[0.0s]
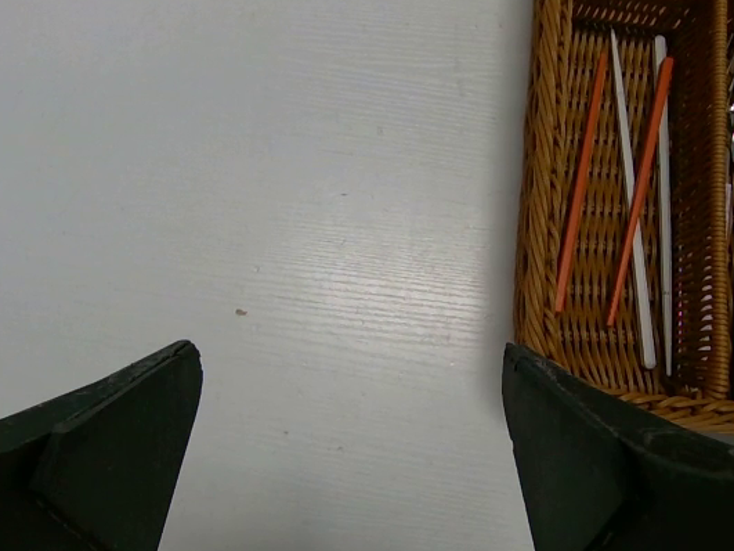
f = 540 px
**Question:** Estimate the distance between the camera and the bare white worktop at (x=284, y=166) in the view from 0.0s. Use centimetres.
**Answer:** 36.5 cm

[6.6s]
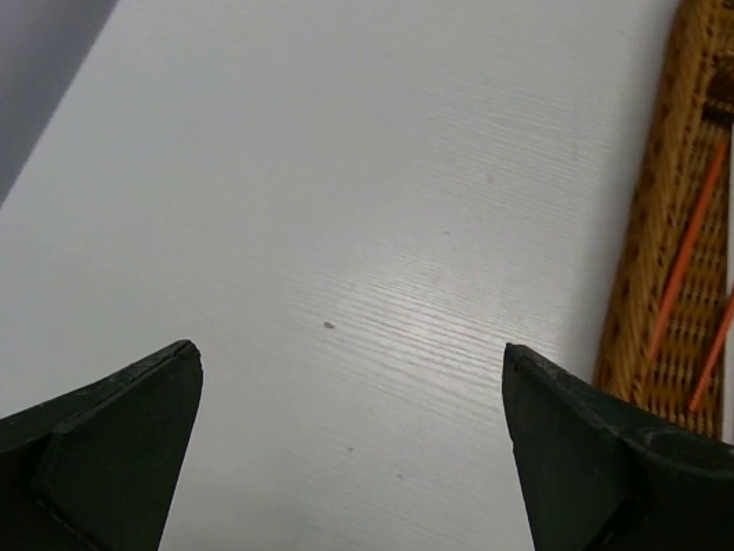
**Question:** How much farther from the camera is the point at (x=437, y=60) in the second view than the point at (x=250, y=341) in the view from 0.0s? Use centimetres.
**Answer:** 7.3 cm

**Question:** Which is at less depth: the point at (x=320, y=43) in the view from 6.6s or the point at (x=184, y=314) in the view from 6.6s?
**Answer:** the point at (x=184, y=314) in the view from 6.6s

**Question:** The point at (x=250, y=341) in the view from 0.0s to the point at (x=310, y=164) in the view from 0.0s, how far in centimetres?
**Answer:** 12.3 cm

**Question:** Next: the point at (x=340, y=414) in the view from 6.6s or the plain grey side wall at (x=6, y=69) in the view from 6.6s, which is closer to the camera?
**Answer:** the point at (x=340, y=414) in the view from 6.6s

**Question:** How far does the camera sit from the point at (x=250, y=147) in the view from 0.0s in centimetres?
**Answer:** 36.8 cm

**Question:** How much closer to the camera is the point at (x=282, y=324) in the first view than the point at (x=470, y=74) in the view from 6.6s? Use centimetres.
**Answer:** 6.7 cm

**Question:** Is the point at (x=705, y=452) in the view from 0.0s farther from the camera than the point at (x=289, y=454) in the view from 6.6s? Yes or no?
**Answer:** no

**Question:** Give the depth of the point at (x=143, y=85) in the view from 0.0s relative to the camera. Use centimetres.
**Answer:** 37.7 cm

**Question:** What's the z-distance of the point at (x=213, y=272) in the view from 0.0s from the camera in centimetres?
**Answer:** 34.8 cm

